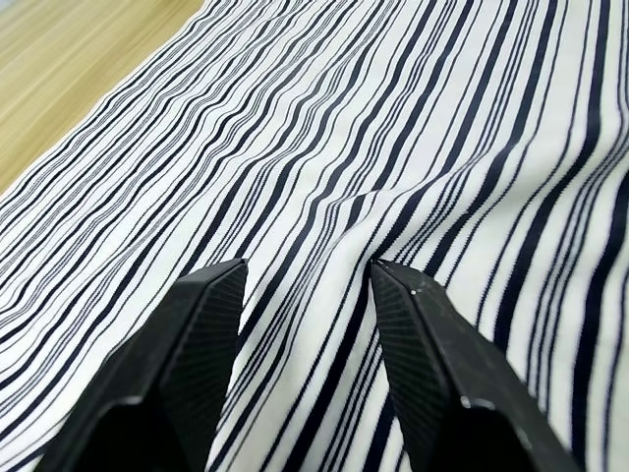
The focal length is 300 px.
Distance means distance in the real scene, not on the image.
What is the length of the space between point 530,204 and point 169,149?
18.6 cm

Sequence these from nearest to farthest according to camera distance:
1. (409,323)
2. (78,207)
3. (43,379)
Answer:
(409,323) → (43,379) → (78,207)

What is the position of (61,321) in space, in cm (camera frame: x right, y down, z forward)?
(-12.0, 3.2, 13.8)

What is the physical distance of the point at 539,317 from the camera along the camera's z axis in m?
0.082

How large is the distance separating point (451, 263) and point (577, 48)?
0.426 feet

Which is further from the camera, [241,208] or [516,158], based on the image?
[241,208]

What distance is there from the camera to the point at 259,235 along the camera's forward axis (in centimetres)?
13.2

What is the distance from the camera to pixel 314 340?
0.322 ft

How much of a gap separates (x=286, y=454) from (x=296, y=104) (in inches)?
6.74

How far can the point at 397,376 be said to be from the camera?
0.241 feet

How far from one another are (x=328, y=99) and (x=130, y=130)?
0.135 meters

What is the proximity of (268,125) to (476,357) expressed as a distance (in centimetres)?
16.2

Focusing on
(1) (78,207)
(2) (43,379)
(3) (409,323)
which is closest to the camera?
(3) (409,323)

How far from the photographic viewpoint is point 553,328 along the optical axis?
80 mm

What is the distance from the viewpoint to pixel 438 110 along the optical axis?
142mm

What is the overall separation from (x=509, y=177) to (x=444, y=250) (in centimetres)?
3.3

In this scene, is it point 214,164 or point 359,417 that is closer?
point 359,417

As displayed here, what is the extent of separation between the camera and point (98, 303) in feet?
0.459

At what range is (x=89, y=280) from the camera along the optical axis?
0.145 metres

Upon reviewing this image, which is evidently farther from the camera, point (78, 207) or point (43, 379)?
point (78, 207)

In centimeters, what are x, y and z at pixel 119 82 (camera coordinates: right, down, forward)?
(-15.7, -13.5, 23.5)

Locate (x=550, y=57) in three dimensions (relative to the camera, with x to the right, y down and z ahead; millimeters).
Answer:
(108, -90, 136)

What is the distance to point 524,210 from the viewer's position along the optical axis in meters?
0.095
